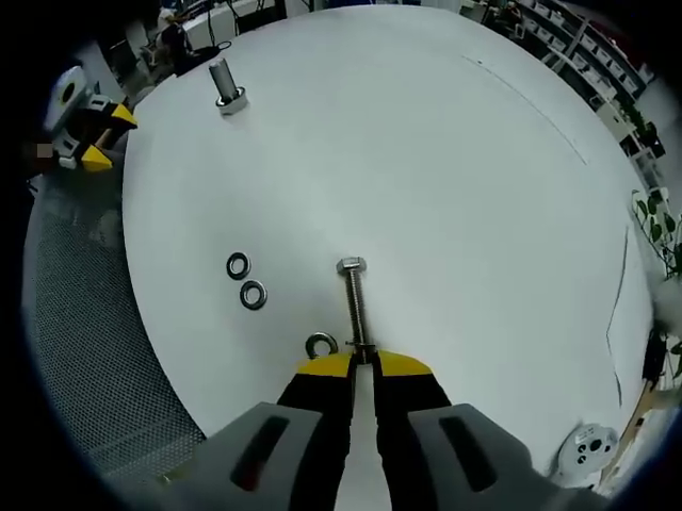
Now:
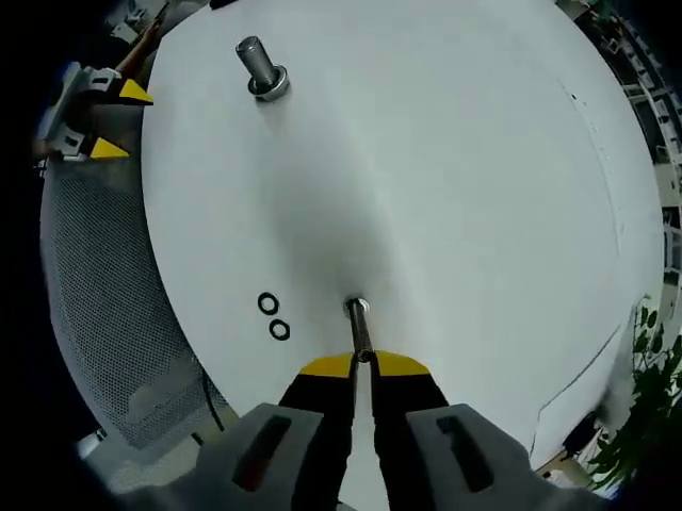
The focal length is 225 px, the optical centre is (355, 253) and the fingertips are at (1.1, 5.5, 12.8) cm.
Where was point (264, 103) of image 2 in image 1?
[228, 116]
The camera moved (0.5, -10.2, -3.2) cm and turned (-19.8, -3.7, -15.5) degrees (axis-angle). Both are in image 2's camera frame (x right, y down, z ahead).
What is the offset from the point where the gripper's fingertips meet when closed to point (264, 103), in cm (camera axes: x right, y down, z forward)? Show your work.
Match in image 1: (228, 116)
Lens distortion: too large to triangulate
Estimated depth ≈ 15.8 cm
Right of the camera ≈ -8.3 cm
Down from the camera ≈ -13.6 cm
Offset = (right, down, depth) − fingertips = (-8.3, -13.6, 15.8) − (1.1, 5.5, 12.8) = (-9.4, -19.1, 3.0) cm
Is that point where the fingertips would close? no
